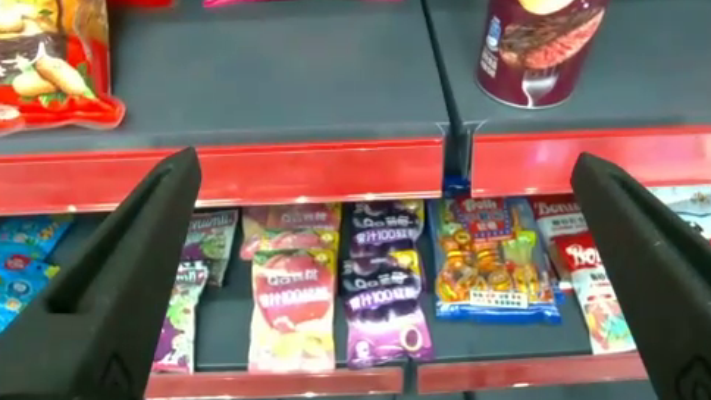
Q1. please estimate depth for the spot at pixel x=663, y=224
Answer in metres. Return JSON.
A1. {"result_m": 0.097}

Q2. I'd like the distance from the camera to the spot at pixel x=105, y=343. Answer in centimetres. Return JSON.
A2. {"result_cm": 7.5}

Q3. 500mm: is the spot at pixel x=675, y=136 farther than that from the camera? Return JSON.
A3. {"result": false}

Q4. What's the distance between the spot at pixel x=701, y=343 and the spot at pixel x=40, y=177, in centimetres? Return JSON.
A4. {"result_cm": 33.1}

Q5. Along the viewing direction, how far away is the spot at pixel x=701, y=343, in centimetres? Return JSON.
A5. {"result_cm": 7.9}

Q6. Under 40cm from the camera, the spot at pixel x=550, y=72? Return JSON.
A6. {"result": true}

